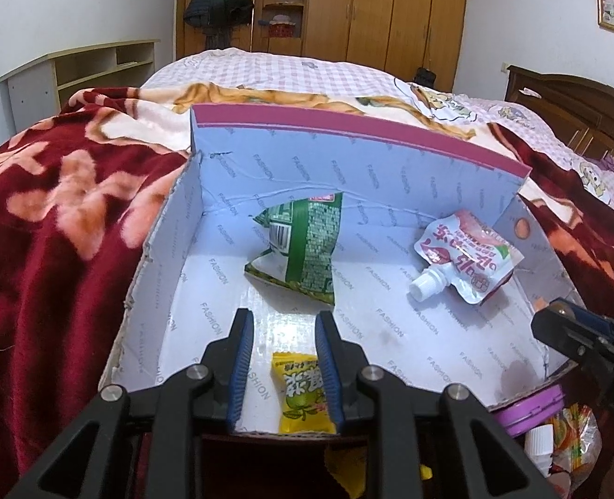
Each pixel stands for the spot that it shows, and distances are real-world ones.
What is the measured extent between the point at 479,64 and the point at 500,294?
9.385 ft

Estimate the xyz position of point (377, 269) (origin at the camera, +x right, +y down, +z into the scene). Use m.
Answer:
(0.050, 0.014, 0.199)

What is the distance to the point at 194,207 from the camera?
0.190m

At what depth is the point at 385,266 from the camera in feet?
0.661

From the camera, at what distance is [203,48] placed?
2.481 meters

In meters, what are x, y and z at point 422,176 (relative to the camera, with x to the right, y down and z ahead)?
(0.090, -0.055, 0.203)

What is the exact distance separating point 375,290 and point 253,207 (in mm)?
110

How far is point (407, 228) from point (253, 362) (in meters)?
0.171

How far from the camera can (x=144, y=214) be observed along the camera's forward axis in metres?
0.180

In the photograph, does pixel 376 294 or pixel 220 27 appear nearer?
pixel 376 294

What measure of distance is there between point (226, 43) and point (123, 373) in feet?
10.974

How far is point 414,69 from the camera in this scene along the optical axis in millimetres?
2297

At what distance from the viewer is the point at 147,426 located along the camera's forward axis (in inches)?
2.38

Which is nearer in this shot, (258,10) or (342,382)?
(342,382)

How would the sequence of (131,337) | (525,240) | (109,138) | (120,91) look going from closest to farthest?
(131,337) < (525,240) < (109,138) < (120,91)

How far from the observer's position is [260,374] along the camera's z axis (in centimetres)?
13.4

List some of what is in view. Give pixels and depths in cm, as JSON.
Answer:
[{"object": "green packet", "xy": [307, 252], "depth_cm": 15.4}, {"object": "box", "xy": [340, 169], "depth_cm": 19.8}, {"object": "candy", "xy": [303, 397], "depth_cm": 11.3}, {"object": "pouch", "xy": [466, 257], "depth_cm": 17.9}]

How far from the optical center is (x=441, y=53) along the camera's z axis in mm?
2161
